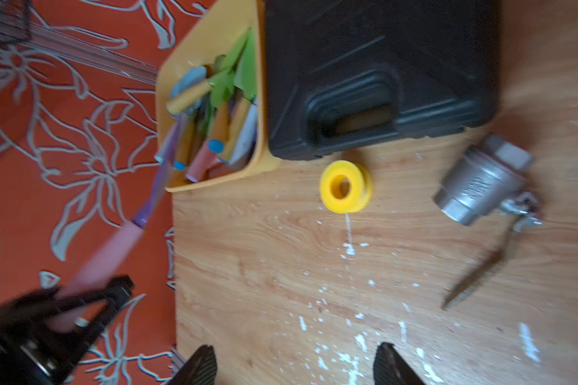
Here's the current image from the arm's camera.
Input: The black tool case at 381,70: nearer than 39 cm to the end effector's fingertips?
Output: Yes.
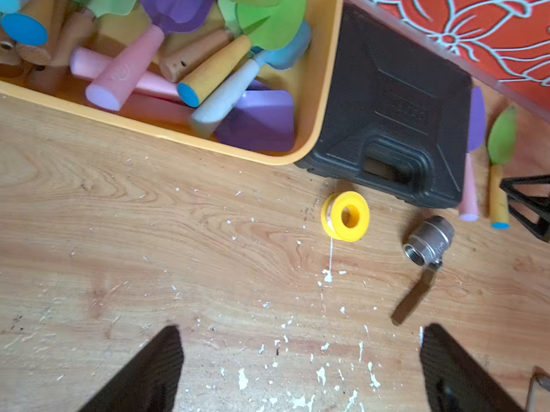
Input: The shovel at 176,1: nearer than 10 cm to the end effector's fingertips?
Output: No.
